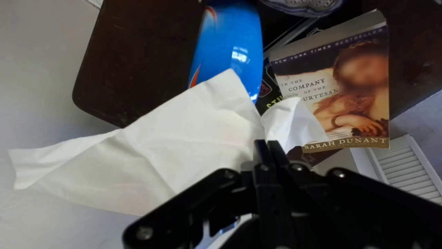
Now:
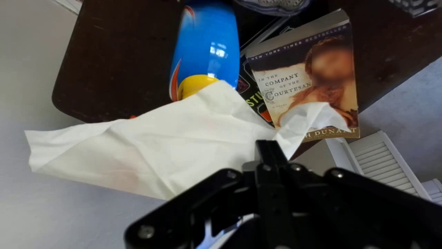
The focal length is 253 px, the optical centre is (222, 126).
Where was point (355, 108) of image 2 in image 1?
[387, 118]
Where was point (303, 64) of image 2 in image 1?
[331, 69]
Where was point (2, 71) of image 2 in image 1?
[28, 65]
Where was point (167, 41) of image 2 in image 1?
[187, 42]
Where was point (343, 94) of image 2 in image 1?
[374, 102]
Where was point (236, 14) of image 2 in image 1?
[261, 15]
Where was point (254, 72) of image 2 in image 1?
[277, 76]
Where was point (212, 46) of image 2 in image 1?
[234, 51]
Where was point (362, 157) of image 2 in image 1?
[385, 162]
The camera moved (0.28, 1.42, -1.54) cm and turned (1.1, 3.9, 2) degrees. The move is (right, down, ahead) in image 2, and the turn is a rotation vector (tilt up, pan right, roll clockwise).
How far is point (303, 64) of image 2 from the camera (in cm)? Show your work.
Same point in image 1: (331, 69)
Lens distortion: small
With the camera's turn undone = (331, 69) rotated by (-1.1, -3.9, -2) degrees = (309, 72)
Disparity in y = 72 − 64 = 8 px, too small to triangulate
Depth by eye ≈ 34.4 cm
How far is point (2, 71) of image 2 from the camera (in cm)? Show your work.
Same point in image 1: (28, 65)
Lens distortion: small
With the camera's turn undone = (28, 65) rotated by (-1.1, -3.9, -2) degrees = (-2, 74)
Disparity in x = -2 − 2 = -4 px, too small to triangulate
Depth by eye ≈ 70.1 cm
